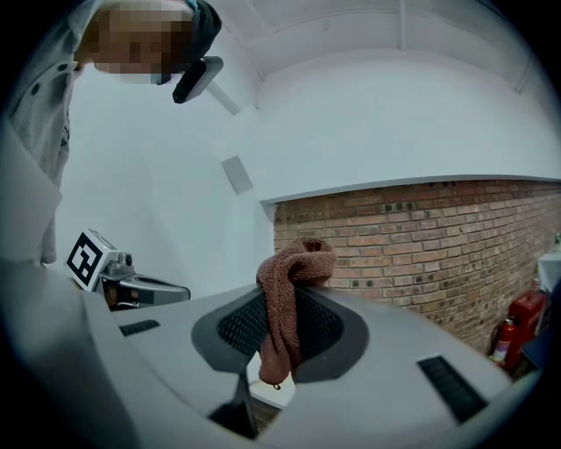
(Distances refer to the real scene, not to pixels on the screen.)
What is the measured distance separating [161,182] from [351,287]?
1.135 metres

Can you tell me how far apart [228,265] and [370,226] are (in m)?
0.873

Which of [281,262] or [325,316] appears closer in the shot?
[325,316]

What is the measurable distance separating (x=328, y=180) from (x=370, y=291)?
0.676 meters

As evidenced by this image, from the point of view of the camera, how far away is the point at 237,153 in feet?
2.471

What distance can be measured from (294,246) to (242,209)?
79.2cm

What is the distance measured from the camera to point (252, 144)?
35.65 inches

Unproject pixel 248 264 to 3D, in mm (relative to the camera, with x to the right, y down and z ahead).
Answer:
(-188, 252, 741)

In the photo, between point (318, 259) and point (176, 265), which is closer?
point (318, 259)

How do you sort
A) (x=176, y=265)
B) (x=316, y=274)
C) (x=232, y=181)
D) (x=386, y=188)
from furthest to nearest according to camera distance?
(x=232, y=181), (x=386, y=188), (x=176, y=265), (x=316, y=274)

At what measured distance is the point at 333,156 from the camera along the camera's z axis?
69.1 centimetres

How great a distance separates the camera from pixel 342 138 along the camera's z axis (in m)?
0.681

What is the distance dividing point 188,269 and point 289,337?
2.175 feet

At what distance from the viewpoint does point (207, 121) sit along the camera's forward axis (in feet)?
2.331

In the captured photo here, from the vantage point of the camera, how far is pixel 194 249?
0.592 m

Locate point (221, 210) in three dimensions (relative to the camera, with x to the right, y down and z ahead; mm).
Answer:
(-365, -65, 773)

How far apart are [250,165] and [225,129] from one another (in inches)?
15.51

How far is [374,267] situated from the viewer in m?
0.630

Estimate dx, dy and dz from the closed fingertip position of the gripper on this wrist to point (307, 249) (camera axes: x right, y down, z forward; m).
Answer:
(0.029, -0.029, 0.002)

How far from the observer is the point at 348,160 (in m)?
0.650

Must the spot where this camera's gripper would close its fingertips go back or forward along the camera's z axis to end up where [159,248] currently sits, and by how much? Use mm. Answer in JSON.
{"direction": "forward", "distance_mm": 346}

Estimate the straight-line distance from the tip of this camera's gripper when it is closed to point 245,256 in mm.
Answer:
698

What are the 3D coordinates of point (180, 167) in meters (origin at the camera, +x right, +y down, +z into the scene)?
(-0.524, -0.279, 0.566)

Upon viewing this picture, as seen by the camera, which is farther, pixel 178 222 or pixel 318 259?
pixel 178 222

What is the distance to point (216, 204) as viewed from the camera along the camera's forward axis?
2.457 feet

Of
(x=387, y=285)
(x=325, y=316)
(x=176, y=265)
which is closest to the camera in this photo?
(x=325, y=316)

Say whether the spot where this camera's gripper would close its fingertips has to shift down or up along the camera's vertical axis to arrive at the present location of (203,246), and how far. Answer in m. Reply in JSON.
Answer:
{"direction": "down", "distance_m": 0.083}
